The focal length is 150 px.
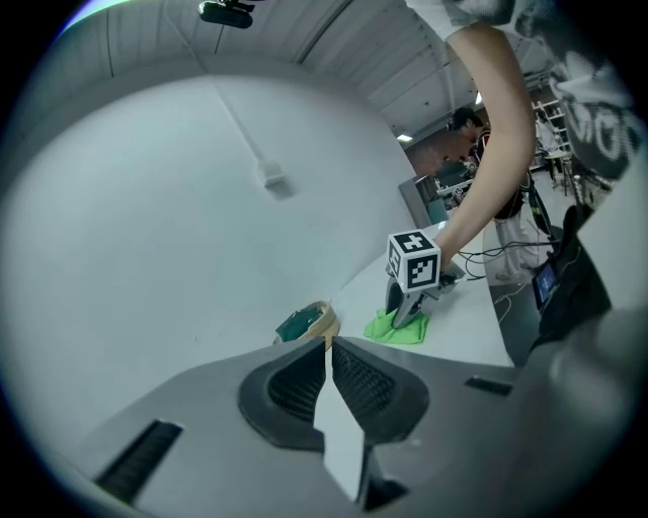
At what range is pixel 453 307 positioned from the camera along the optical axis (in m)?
0.282

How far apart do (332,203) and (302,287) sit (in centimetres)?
43.8

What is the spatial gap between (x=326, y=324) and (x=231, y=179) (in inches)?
23.53

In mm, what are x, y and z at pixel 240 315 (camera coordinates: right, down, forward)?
(-271, 178, 437)

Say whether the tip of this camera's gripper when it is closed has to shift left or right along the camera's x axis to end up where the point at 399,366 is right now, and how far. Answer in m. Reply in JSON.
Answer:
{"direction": "right", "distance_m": 0.024}

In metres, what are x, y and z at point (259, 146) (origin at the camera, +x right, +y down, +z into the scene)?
(-0.289, -0.503, 0.552)

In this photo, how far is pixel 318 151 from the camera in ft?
2.449

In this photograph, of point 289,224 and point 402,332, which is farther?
point 289,224

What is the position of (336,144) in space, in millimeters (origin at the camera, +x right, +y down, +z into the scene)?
(74, -750, 848)

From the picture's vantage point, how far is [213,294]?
401 mm

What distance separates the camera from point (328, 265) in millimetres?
665

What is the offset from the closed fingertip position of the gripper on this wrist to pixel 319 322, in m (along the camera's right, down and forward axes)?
(-0.023, 0.115, 0.282)

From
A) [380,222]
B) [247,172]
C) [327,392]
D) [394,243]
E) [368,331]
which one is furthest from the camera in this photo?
[380,222]

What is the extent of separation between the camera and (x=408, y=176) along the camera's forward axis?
4.842 feet

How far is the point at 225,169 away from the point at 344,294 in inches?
27.05

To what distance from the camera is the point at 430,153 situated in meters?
3.745

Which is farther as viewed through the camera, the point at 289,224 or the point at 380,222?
the point at 380,222

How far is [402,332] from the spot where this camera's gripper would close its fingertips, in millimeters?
273

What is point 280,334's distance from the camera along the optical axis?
15.31 inches

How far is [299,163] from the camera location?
2.165 feet

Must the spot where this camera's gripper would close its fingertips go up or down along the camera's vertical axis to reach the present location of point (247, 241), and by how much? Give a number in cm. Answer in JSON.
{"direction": "up", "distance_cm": 11.7}

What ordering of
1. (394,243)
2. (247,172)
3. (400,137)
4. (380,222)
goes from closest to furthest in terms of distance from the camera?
(394,243) < (247,172) < (380,222) < (400,137)

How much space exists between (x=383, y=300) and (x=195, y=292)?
1.893 ft

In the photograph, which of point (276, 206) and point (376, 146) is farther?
point (376, 146)

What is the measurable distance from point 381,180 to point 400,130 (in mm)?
4214

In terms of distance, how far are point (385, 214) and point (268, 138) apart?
33.28 inches

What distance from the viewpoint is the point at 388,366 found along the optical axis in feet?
0.185
